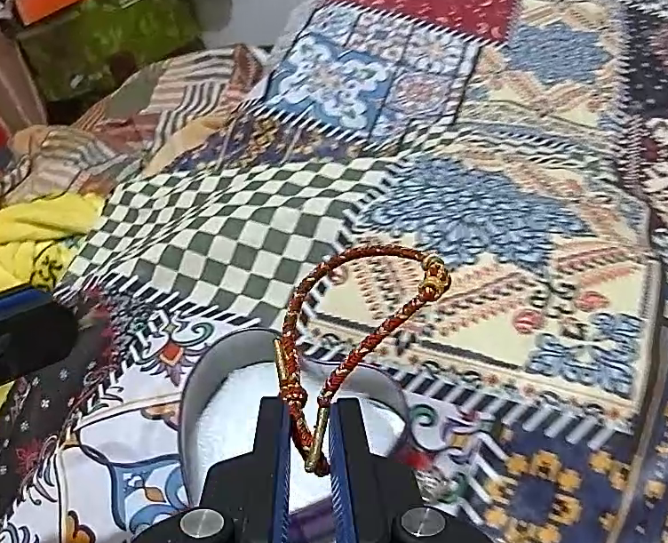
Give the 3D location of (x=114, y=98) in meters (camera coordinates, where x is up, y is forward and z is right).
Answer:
(0.386, 1.103, -0.481)

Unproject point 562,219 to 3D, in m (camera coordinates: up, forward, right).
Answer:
(0.030, 0.297, 0.132)

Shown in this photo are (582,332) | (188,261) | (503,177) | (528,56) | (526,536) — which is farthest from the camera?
(528,56)

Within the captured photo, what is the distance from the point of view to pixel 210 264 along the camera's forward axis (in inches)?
12.76

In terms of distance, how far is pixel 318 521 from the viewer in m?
0.199

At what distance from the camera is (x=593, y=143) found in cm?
49.1

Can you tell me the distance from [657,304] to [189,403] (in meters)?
0.233

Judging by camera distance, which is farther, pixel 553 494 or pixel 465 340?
pixel 465 340

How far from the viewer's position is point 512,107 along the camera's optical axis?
0.526 m

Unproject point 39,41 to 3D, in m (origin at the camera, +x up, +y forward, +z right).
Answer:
(0.727, 1.427, -0.906)

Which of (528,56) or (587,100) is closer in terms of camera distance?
(587,100)

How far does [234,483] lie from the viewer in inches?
3.51

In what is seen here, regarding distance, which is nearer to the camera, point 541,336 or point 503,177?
point 541,336

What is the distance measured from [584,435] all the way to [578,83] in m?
0.451

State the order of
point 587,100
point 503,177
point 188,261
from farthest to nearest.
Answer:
point 587,100 > point 503,177 > point 188,261

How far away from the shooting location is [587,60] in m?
0.543

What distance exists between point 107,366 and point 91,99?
153.2cm

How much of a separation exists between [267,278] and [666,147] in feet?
1.385

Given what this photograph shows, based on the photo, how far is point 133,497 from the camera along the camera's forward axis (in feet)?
0.753

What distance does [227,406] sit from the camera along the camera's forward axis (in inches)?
9.43

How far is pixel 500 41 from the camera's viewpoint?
59.4cm

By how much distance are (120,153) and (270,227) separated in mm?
702

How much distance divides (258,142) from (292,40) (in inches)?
6.69
